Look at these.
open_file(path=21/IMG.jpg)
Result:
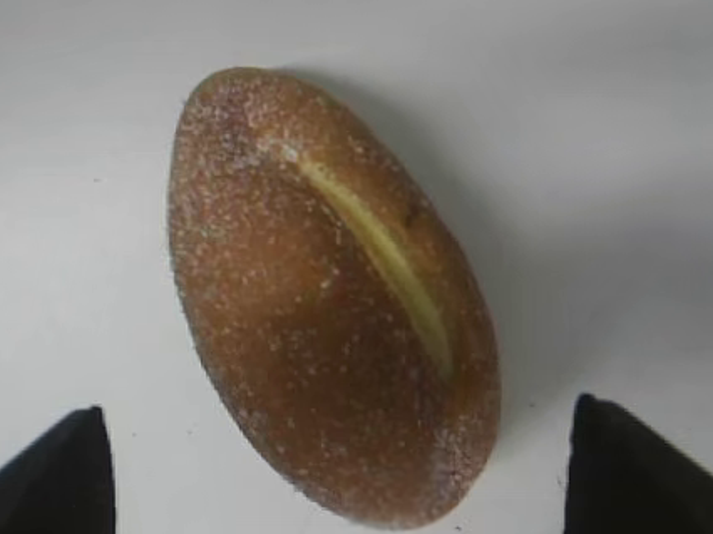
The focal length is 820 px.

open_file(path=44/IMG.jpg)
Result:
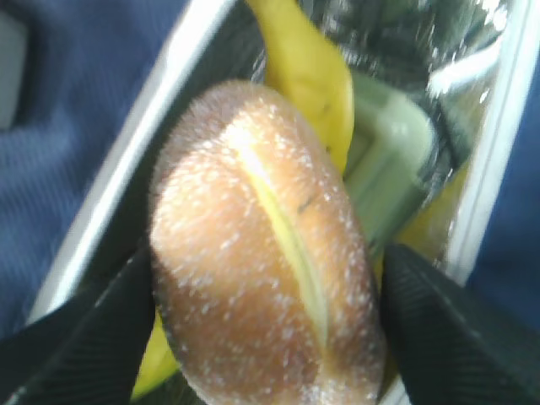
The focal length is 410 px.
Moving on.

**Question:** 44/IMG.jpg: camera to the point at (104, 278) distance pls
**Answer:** Approximately 9.7 centimetres.

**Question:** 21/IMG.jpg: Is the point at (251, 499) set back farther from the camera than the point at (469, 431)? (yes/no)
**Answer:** yes

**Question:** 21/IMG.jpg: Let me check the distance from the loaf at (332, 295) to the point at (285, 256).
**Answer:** 1.2 centimetres or so.

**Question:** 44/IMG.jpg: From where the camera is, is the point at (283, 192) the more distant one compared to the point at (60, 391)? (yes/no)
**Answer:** yes

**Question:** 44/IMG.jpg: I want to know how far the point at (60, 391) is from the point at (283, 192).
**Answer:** About 5.8 centimetres.

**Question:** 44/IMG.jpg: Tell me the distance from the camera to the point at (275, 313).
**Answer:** Depth: 10.0 centimetres.

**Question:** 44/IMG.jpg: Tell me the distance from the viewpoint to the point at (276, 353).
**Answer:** 10.1 centimetres.

